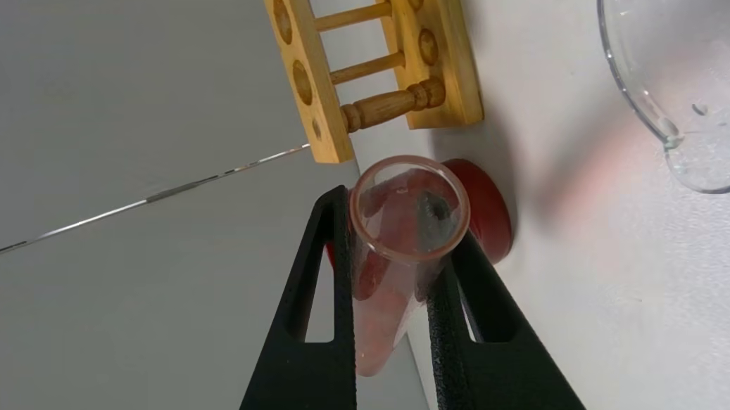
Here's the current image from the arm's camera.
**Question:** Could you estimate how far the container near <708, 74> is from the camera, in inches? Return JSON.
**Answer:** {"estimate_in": 5.7}

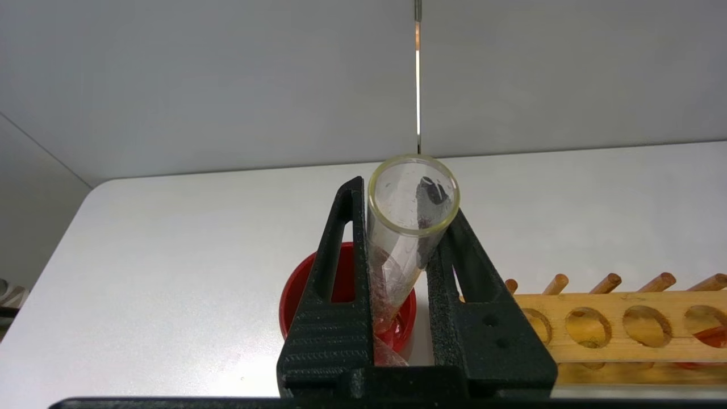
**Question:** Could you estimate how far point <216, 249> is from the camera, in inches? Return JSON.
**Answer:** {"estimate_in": 14.5}

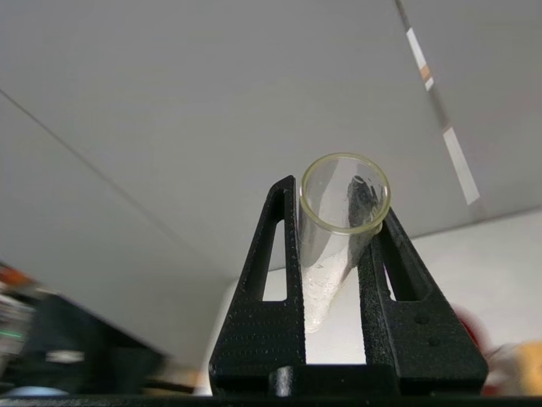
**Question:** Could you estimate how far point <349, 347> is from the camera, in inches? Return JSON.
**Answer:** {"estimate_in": 16.7}

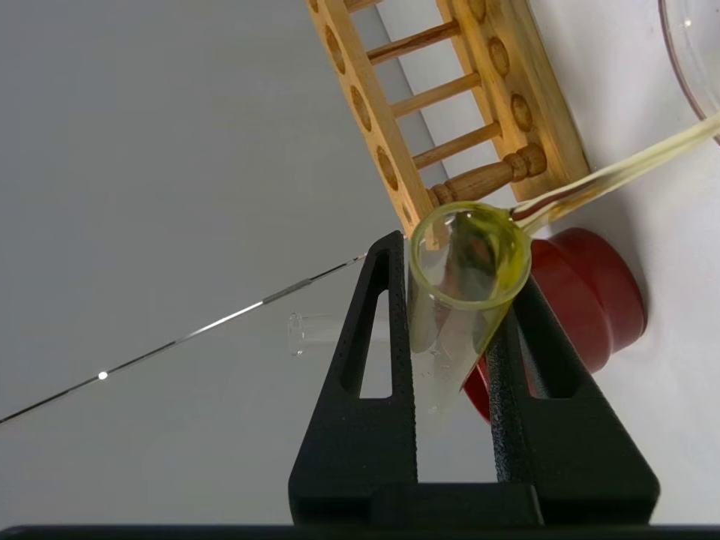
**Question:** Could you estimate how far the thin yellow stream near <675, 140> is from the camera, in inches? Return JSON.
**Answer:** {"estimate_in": 6.4}

